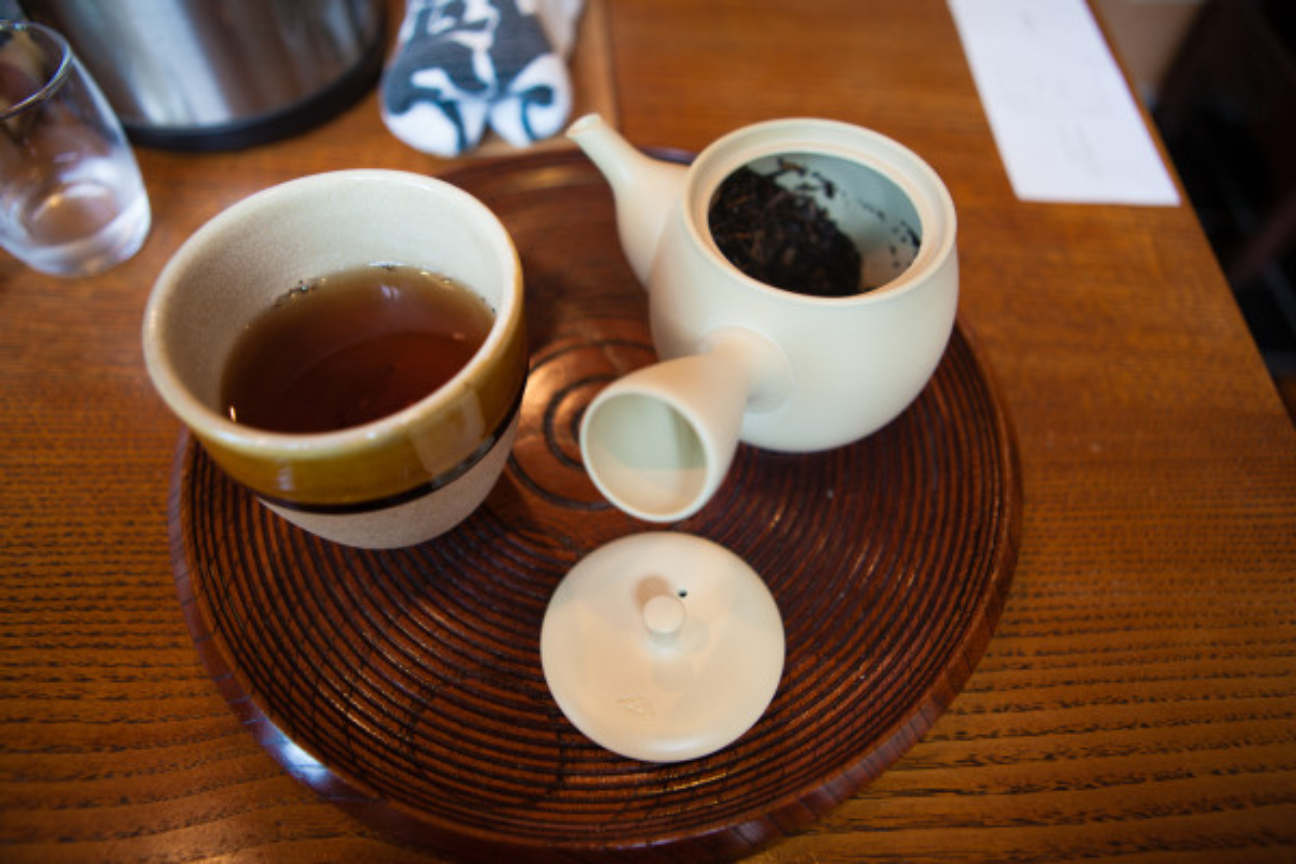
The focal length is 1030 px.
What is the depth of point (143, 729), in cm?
26.3
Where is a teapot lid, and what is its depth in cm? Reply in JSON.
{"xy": [662, 646], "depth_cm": 26.3}
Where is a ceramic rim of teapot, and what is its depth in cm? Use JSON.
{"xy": [828, 150], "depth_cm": 28.4}
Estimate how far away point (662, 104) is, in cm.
41.4
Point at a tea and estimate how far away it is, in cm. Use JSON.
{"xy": [353, 348], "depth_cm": 29.2}
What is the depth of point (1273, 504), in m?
0.318
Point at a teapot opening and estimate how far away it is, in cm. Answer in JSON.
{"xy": [815, 225], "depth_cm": 30.2}
